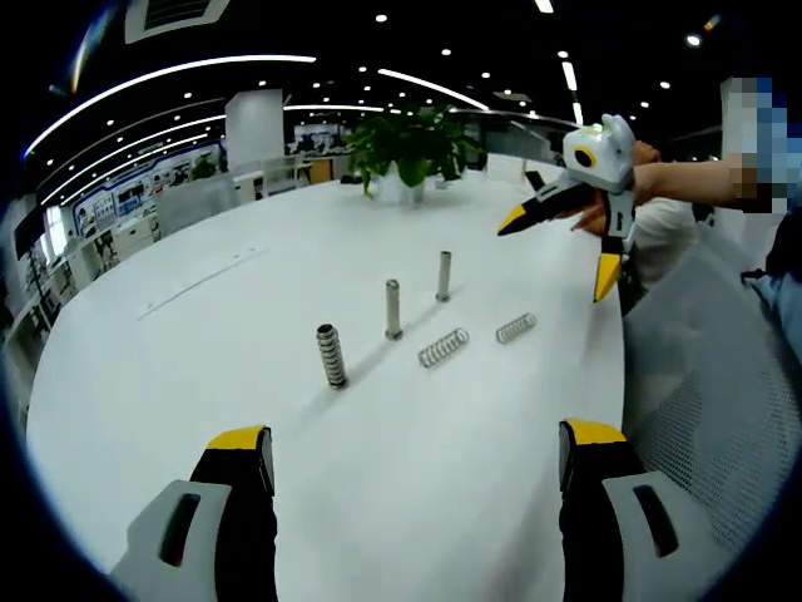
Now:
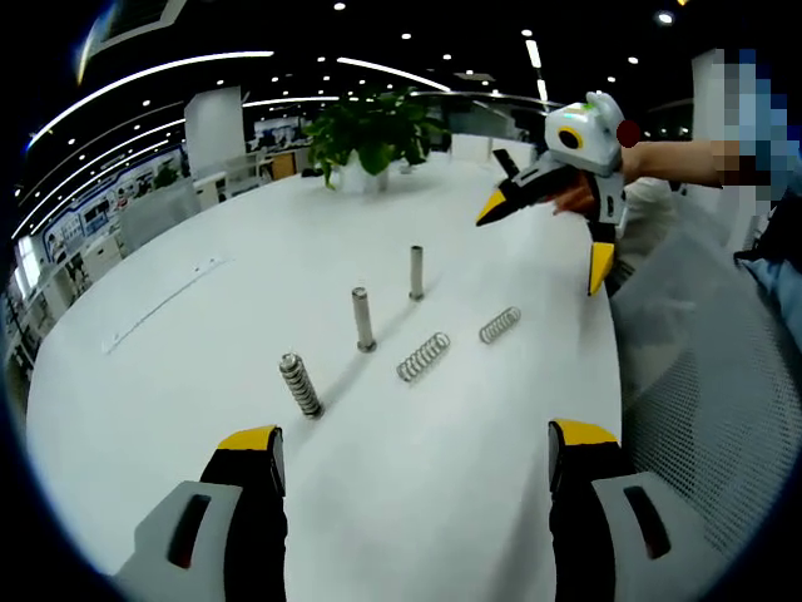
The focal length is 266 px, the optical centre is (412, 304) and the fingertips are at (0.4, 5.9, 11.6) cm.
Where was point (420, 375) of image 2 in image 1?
[439, 364]
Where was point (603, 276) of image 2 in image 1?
[608, 284]
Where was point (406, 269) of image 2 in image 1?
[435, 272]
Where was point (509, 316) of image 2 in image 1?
[525, 322]
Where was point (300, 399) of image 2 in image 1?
[328, 368]
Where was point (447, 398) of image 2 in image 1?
[462, 386]
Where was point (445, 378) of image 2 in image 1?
[462, 370]
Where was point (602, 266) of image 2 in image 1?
[607, 275]
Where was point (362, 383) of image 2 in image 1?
[386, 365]
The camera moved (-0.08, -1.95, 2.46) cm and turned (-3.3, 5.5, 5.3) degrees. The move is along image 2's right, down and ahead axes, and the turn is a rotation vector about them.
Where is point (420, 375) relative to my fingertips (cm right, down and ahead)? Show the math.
Match in image 1: (439, 364)
Lens distortion: small
Corrected for the turn = (439, 364) rotated by (3.3, -5.5, -5.3) degrees = (418, 346)
Shift in y = 346 − 375 = -29 px
Pixels from centre = 346 − 304 = 42 px
Depth = (focal length × move down − pixels from centre × move ahead) / shift = (266 × (-1.95) − 42 × 2.46) / (-29) = (-518.7 − 103.32) / (-29) = -622.02 / (-29) = 21.4 cm
Right of the camera ≈ 0.7 cm
Down from the camera ≈ 5.9 cm
From the fingertips = (right, down, depth) − fingertips = (0.7, 5.9, 21.4) − (0.4, 5.9, 11.6) = (0.3, 0.0, 9.8) cm
If I closed now, would that point be between the fingertips? no
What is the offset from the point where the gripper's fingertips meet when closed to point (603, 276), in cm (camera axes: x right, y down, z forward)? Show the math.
Match in image 1: (608, 284)
Lens distortion: too large to triangulate
Depth ≈ 18.9 cm
Right of the camera ≈ 16.8 cm
Down from the camera ≈ -2.5 cm
From the fingertips = (right, down, depth) − fingertips = (16.8, -2.5, 18.9) − (0.4, 5.9, 11.6) = (16.4, -8.4, 7.3) cm
If I closed now, would that point be between the fingertips? no
